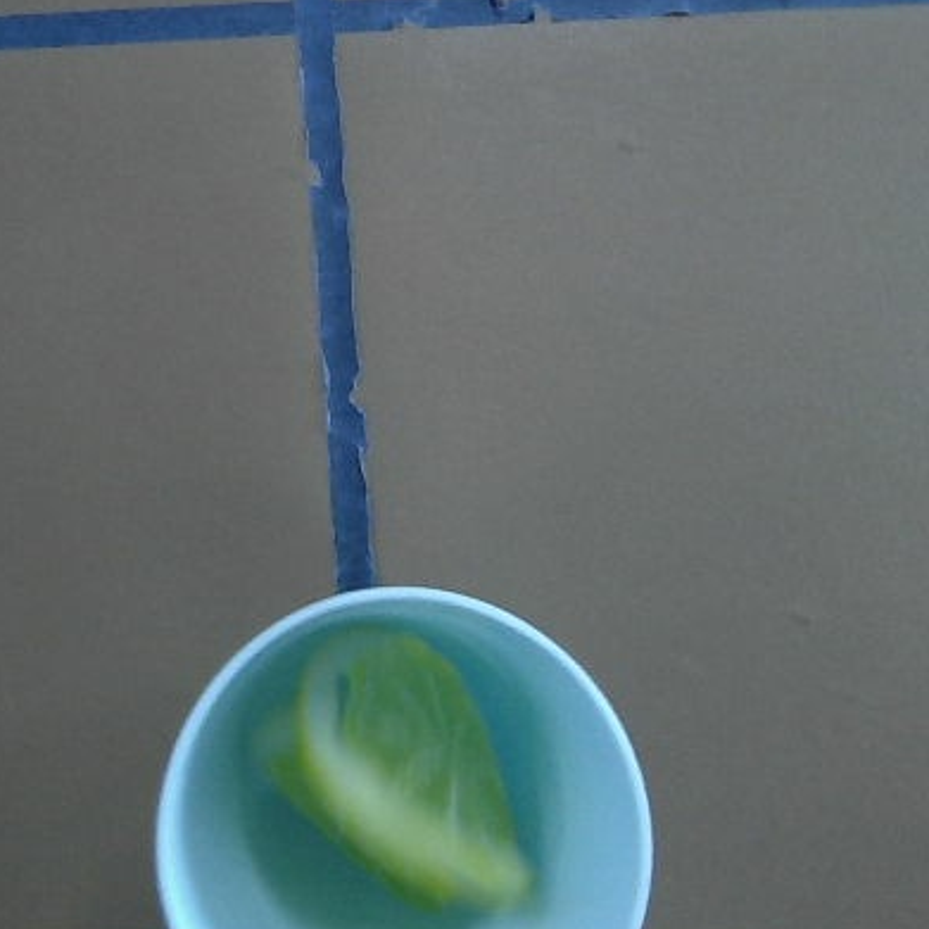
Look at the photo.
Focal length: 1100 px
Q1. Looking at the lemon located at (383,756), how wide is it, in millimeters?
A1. My estimate is 38 millimeters.

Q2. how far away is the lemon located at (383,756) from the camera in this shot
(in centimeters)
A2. Roughly 21.8 centimeters from the viewpoint.

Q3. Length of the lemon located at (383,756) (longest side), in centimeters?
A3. It comes to about 5.7 centimeters.

